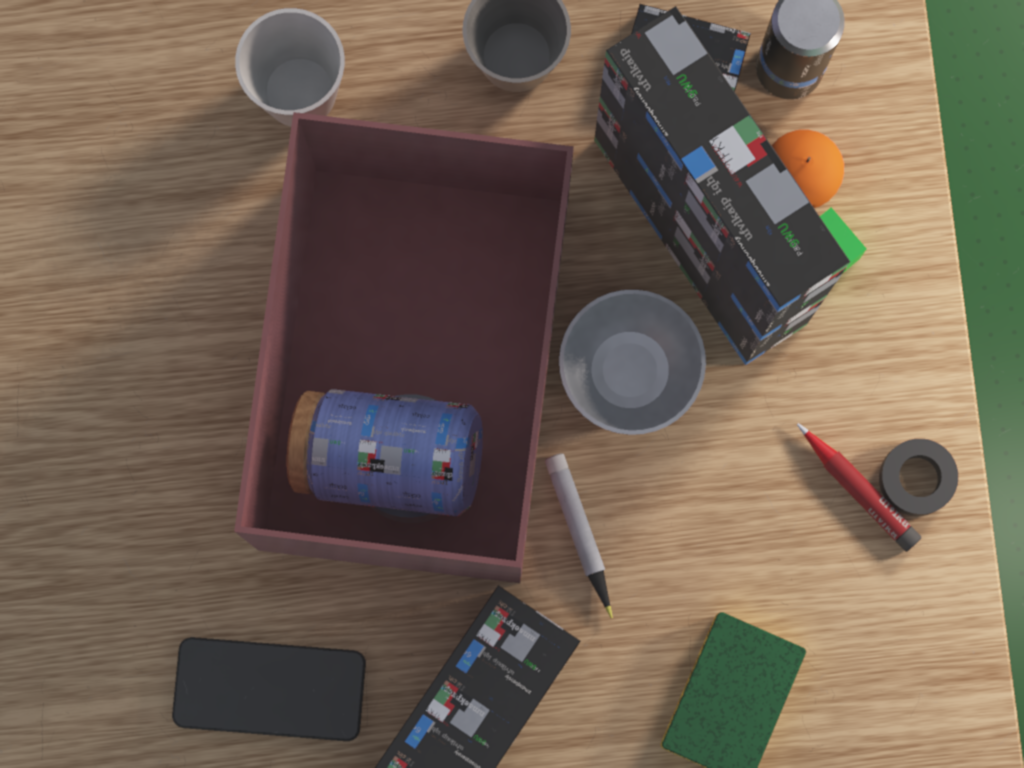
[request] width of the jar seen at (385, 451) (centimeters)?
[reply] 8 cm
[request] Looking at this picture, how long is the phone seen at (269, 689) (centimeters)?
[reply] 14 cm
[request] 3.2 cm wide hole, the phone seen at (269, 689) pass or not
(Y/N)
[reply] N
[request] What would you say the width of the roll of tape seen at (938, 462) is (centimeters)?
[reply] 6 cm
